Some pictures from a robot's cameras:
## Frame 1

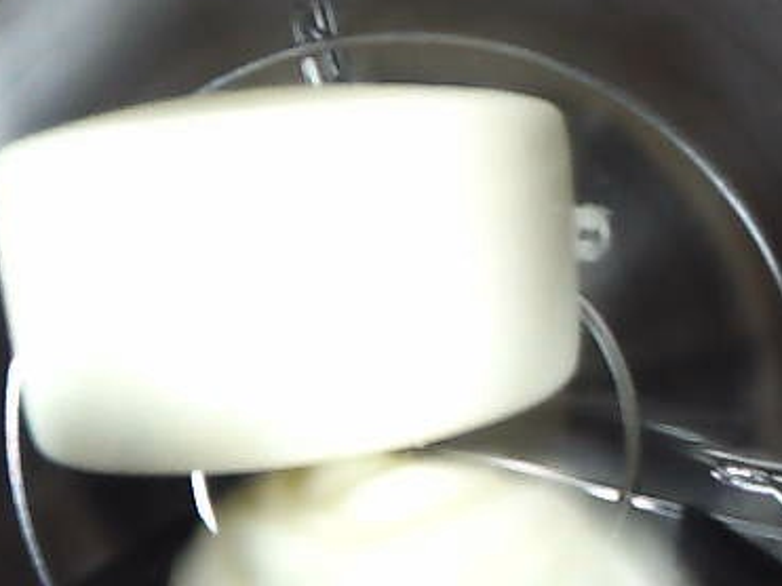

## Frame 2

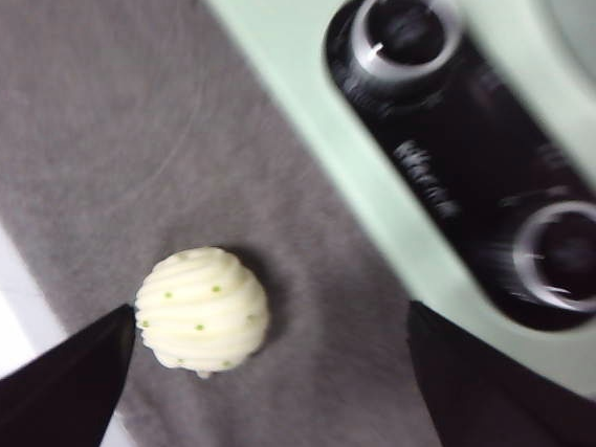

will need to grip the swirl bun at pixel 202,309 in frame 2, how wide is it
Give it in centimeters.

5.3cm

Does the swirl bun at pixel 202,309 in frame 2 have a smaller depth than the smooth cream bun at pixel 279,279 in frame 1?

no

